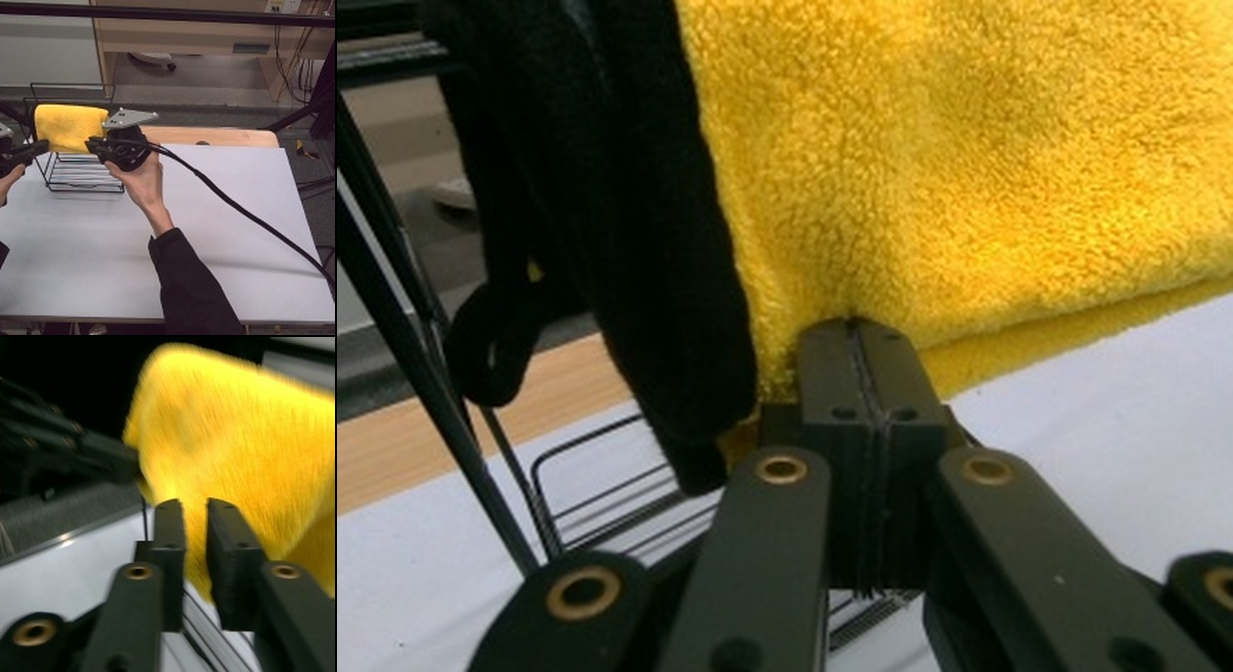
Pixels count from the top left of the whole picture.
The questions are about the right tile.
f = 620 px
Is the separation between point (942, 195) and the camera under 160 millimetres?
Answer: Yep.
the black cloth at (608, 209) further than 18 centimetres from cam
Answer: Nope.
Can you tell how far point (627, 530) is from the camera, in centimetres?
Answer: I'd estimate 32.2 centimetres.
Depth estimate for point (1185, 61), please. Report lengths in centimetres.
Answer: Looks like 11.7 centimetres.
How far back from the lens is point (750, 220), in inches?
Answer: Around 3.8 inches.
